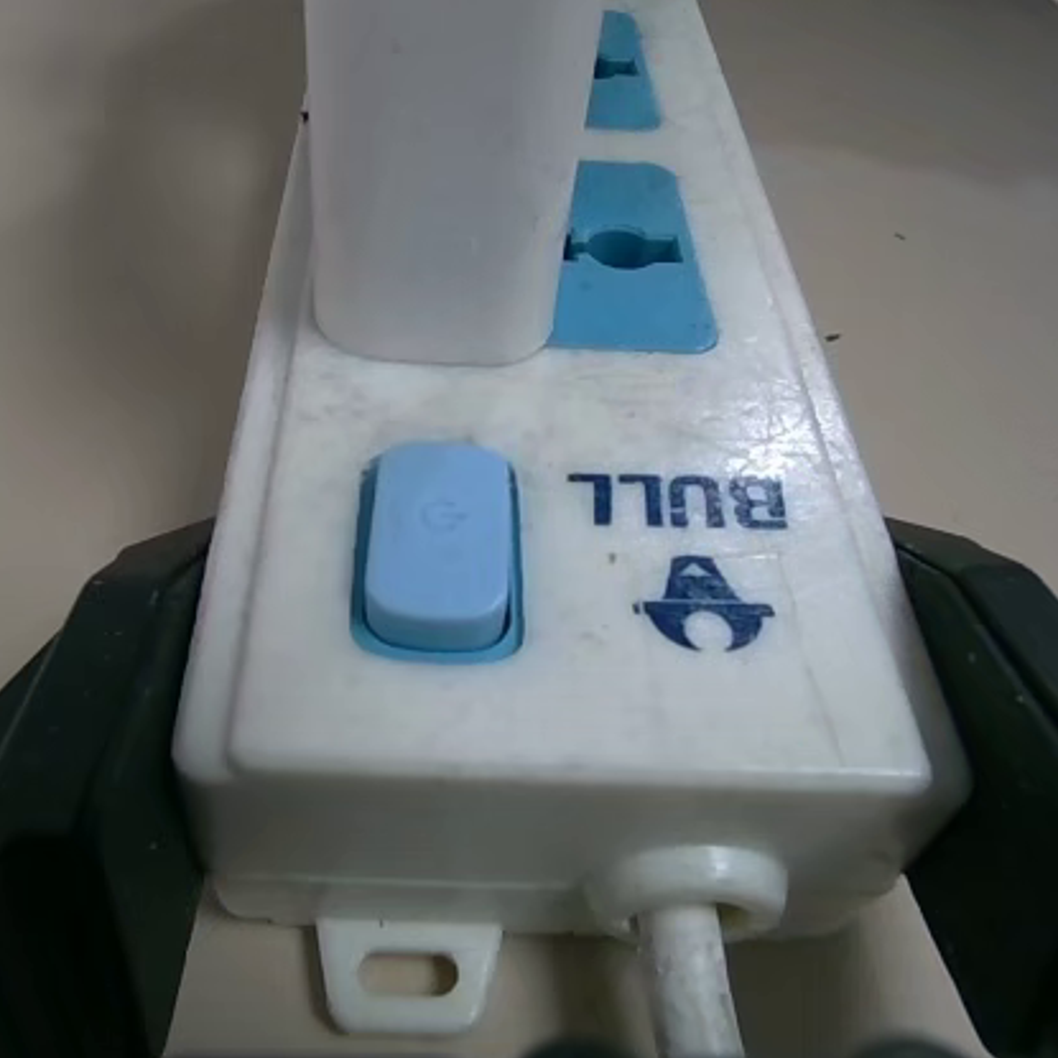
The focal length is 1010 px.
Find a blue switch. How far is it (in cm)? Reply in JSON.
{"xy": [437, 544], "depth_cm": 7.7}
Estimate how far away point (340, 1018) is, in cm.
8.3
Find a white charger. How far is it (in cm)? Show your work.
Position in the image: (457, 108)
Edges: (307, 108), (585, 108)
Size in pixels = 585 - 307 = 278 px
Actual size ≈ 2.3 cm
Depth = focal length · actual size / size in pixels = 1010 · 2.3 / 278 = 8.4 cm
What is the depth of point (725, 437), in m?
0.09
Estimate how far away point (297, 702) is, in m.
0.07
